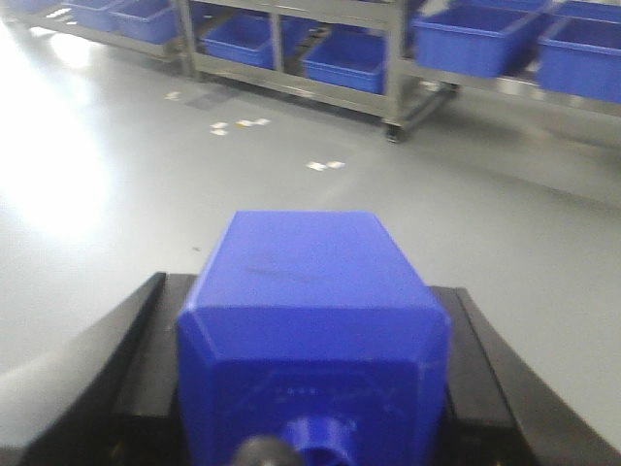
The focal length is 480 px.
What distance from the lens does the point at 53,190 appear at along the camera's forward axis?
1.999 metres

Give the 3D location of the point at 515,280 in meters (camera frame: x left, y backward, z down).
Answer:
(-0.647, -1.436, 0.206)

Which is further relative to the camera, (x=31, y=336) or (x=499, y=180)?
(x=499, y=180)

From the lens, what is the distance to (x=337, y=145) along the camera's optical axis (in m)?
2.179

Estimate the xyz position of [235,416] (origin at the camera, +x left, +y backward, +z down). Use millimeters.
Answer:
(10, -76, 32)

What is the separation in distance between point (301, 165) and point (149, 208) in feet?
2.121

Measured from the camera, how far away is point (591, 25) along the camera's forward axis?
5.863ft

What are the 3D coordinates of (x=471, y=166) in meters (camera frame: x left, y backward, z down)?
(-0.706, -1.966, -0.182)

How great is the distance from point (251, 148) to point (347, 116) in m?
0.538

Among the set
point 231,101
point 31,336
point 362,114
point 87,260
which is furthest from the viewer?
point 231,101

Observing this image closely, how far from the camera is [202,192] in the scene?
75.90 inches

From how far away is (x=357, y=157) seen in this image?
2.077 metres

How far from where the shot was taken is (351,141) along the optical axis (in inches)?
86.87

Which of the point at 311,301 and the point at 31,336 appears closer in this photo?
the point at 311,301

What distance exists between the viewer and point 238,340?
0.076 metres

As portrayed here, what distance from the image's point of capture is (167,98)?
107.97 inches

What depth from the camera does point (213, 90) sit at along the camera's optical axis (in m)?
2.799

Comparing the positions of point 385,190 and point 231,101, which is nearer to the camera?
point 385,190

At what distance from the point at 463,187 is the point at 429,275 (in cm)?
52.7

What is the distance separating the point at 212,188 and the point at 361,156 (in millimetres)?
656

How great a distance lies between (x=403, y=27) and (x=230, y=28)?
1.244 metres

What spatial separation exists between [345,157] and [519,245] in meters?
0.805

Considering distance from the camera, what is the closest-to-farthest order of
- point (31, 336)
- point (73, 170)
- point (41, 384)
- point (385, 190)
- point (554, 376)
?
1. point (41, 384)
2. point (554, 376)
3. point (31, 336)
4. point (385, 190)
5. point (73, 170)
